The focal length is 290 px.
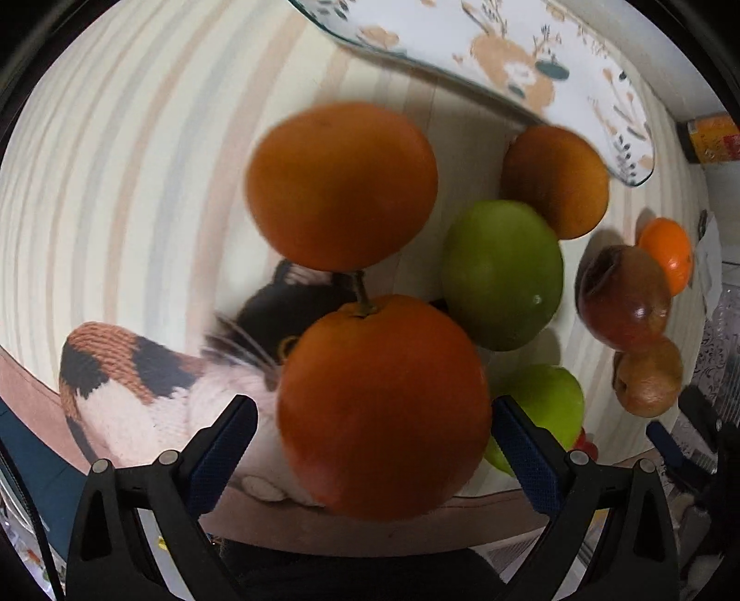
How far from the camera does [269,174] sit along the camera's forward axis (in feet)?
0.226

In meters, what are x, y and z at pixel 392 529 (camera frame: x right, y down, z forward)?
(0.015, 0.152, 0.159)

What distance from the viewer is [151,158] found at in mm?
99

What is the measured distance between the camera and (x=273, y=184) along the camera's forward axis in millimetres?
69

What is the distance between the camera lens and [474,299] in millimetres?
96

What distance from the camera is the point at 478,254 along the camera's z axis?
0.092 meters

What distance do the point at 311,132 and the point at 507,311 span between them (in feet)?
0.277

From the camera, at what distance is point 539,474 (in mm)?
67

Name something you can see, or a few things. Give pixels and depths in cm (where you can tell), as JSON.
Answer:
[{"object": "sauce bottle", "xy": [712, 139]}, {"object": "stem", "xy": [365, 305]}, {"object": "white patterned plate", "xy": [615, 111]}, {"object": "green apple", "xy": [502, 273], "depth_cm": 8.8}]

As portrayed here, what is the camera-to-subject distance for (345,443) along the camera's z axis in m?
0.073

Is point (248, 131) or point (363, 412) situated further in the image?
point (248, 131)

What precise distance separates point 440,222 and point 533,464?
0.109 meters

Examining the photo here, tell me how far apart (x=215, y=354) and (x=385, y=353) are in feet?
0.304

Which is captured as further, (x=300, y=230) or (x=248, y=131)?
(x=248, y=131)

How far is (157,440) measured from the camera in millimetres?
126

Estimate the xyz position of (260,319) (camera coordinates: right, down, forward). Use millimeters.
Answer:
(-51, 2, 123)

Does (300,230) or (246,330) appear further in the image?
(246,330)

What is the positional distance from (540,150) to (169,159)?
0.173 metres
